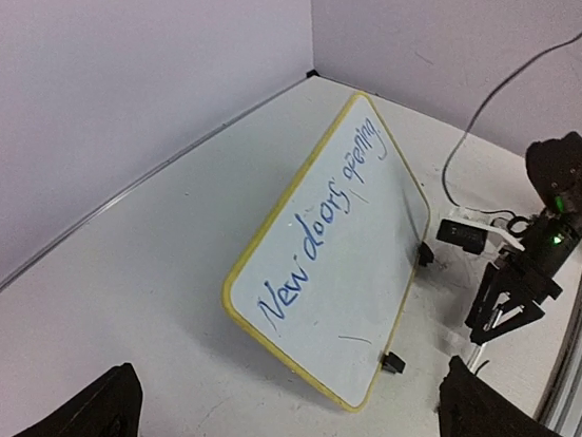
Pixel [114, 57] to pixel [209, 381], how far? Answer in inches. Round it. 20
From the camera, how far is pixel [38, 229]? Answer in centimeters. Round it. 55
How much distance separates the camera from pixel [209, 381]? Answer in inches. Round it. 15
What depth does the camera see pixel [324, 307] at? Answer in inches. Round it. 12
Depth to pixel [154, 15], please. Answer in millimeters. 522
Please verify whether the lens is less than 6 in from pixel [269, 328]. no
